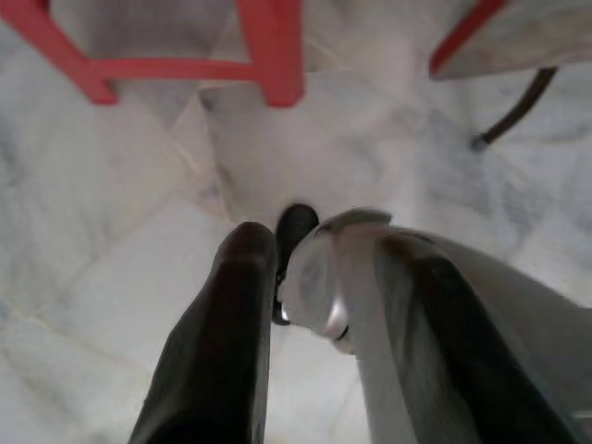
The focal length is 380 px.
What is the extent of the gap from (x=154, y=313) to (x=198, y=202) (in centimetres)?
19.6

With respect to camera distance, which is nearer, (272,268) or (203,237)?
(272,268)

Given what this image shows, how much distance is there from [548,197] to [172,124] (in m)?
0.65

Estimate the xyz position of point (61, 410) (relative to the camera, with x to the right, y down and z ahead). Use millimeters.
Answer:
(-388, 309, 618)

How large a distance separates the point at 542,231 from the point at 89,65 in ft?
2.46

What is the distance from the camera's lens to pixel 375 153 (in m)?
0.63

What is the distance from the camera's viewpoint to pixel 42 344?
61.0 centimetres

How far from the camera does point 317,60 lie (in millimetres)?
610

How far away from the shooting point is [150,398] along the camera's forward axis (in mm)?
64

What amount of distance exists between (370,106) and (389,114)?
0.115ft

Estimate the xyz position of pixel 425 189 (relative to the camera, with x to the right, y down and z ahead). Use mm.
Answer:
(217, -56, 641)

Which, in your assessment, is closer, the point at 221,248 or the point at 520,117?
the point at 221,248

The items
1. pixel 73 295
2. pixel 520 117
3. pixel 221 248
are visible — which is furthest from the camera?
pixel 73 295

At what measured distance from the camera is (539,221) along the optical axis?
2.164 ft

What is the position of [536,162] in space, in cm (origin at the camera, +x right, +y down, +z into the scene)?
(41.5, -10.4, 65.1)

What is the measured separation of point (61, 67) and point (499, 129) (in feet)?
2.04

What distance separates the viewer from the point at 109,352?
617 millimetres

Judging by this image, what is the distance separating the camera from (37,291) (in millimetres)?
606

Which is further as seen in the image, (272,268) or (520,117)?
(520,117)

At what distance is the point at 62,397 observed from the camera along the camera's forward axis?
61.6cm

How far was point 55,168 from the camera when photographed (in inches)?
23.54

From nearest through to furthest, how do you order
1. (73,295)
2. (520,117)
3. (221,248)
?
(221,248) → (520,117) → (73,295)

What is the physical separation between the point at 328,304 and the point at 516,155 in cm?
56.5
